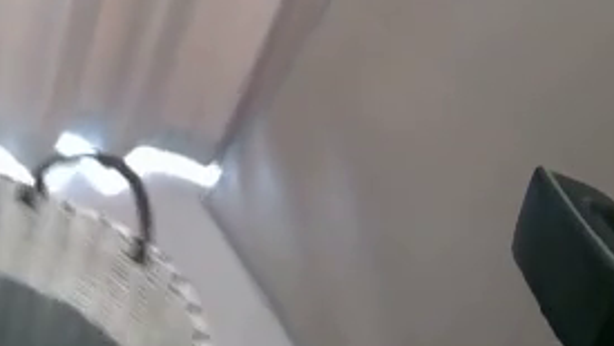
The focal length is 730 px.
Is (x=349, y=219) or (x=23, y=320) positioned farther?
(x=349, y=219)

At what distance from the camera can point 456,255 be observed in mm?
1130

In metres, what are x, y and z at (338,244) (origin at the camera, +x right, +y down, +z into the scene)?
(0.049, 0.128, 1.310)

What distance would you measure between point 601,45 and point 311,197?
56.3 centimetres

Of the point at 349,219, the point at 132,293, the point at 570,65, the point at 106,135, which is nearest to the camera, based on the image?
the point at 132,293

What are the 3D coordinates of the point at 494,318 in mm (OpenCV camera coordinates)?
(262, 208, 1073)

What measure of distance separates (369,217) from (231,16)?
528 mm

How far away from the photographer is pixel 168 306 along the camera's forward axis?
0.71m

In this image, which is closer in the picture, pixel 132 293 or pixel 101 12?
pixel 132 293

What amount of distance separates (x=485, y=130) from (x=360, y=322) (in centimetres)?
38.8

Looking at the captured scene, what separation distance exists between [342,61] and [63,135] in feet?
2.10

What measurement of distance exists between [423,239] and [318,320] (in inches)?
10.90

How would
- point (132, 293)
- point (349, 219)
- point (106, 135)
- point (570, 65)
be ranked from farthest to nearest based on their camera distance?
point (106, 135) > point (349, 219) > point (570, 65) > point (132, 293)

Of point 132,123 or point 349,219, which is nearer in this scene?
point 349,219

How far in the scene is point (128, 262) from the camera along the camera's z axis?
0.72 m

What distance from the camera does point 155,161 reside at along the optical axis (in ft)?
5.32

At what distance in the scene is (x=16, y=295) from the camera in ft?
2.56

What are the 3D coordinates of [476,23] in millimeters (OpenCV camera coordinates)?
(247, -224, 1148)

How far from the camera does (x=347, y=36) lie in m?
1.35

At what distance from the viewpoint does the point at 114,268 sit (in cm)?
73.5

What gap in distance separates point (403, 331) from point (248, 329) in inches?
11.64

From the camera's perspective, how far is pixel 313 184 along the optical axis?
1.37 meters

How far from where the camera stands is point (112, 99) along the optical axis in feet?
5.03
